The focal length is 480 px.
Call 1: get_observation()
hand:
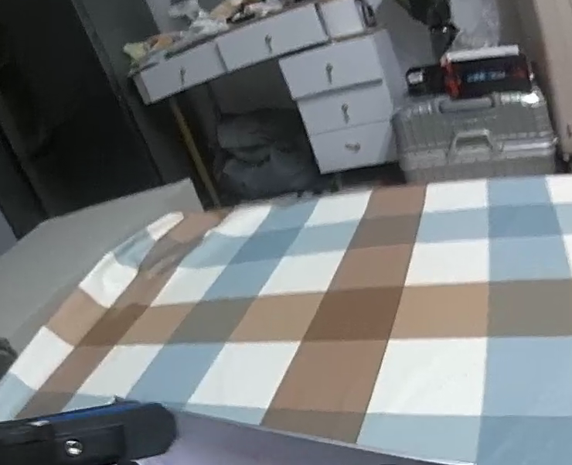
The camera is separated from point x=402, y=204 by 478 mm.
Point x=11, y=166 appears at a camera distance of 2402 mm.
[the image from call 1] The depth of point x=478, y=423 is 214 mm.
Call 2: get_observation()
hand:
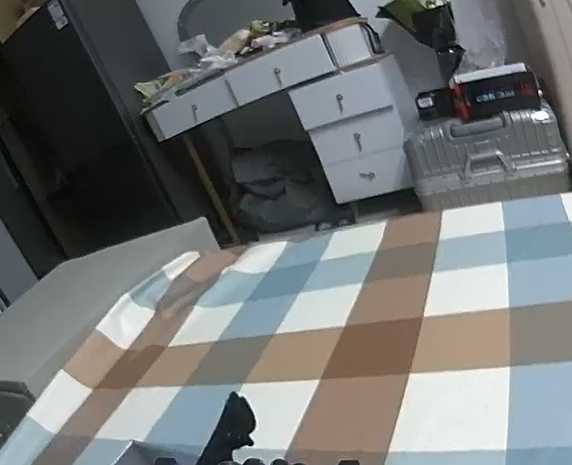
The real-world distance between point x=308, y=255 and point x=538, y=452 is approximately 353 mm.
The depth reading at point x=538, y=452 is 188 mm.
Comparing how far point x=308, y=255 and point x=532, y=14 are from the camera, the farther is point x=532, y=14.
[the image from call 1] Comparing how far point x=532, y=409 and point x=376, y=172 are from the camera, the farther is point x=376, y=172.
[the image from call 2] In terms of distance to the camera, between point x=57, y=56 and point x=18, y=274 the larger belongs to point x=18, y=274.
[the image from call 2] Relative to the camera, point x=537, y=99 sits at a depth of 1174 mm.
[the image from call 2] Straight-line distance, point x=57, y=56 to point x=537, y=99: 1845 mm.
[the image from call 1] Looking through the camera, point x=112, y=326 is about 447 mm away.
